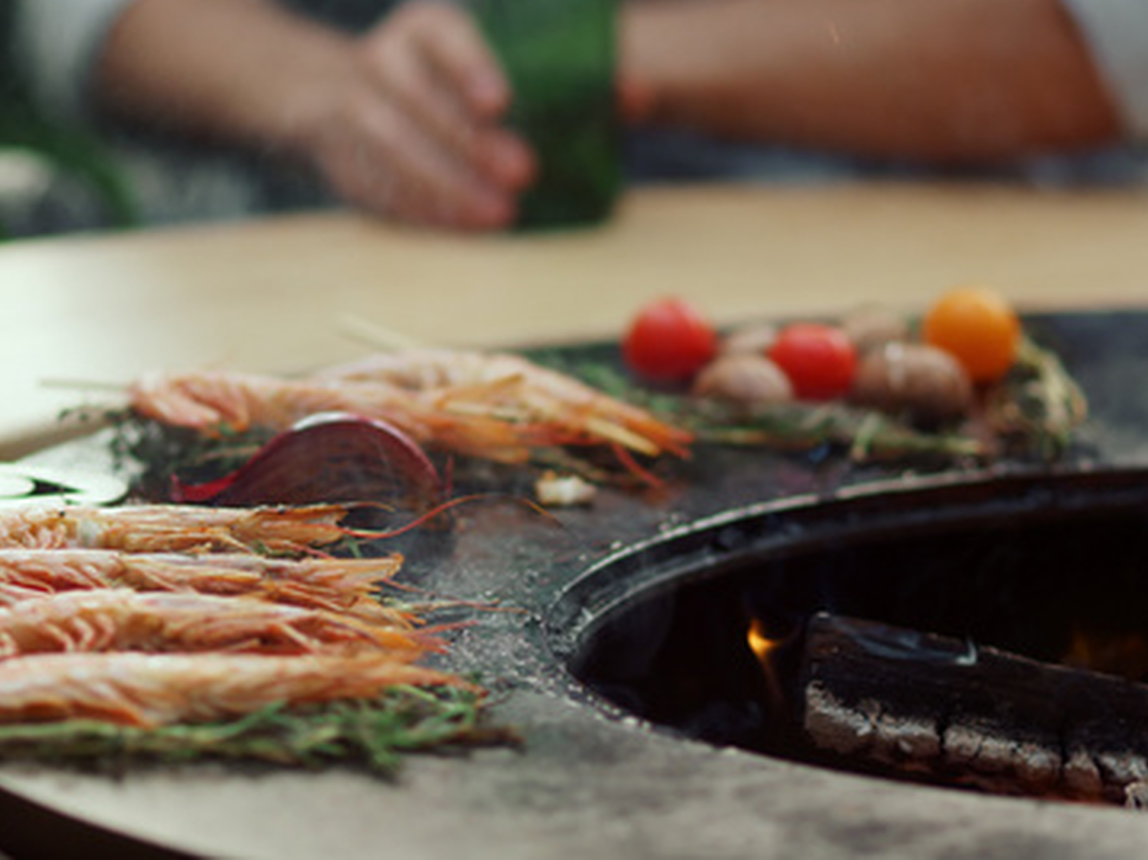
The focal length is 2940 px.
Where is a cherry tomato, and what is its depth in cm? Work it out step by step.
Location: (973, 330)
Edges: (938, 298), (1012, 362)
Apparent size = sqrt((1012 - 938)^2 + (362 - 298)^2) = 98 px
Actual size: about 3.4 cm
Distance from the camera = focal length * actual size / apparent size = 2940 * 3.4 / 98 = 102.0 cm
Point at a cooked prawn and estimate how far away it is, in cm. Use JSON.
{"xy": [132, 631], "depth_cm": 72.4}
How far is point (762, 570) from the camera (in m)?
0.91
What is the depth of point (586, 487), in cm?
91.3
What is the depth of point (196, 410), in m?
0.92
